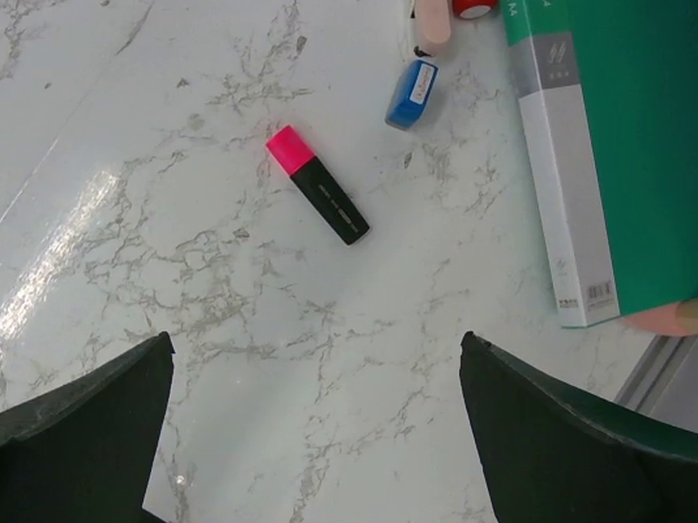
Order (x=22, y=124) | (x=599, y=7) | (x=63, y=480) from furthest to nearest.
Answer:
(x=599, y=7), (x=22, y=124), (x=63, y=480)

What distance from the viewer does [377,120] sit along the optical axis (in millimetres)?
429

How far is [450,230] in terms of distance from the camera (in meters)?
0.439

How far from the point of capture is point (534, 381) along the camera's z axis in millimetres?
106

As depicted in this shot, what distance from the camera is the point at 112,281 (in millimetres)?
392

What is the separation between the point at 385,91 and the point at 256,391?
0.886 ft

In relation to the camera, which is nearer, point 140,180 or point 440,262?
point 140,180

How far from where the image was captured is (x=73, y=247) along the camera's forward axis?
38.7cm

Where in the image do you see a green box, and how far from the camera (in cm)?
[637,134], 42.5 cm

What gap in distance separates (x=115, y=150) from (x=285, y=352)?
210 millimetres

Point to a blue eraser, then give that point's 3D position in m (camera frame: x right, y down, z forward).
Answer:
(414,94), at (0.048, -0.123, 0.382)

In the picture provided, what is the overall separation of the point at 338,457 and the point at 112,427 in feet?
1.137

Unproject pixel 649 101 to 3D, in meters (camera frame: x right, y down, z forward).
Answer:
(0.242, -0.130, 0.427)

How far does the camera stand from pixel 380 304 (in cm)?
42.9

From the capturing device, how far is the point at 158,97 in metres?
0.399

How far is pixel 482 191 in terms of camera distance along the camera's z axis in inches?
17.49

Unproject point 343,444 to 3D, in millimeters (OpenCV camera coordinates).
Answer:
(-5, 153, 423)

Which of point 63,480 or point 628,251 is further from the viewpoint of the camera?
point 628,251

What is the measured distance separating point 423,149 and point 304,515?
1.060 feet
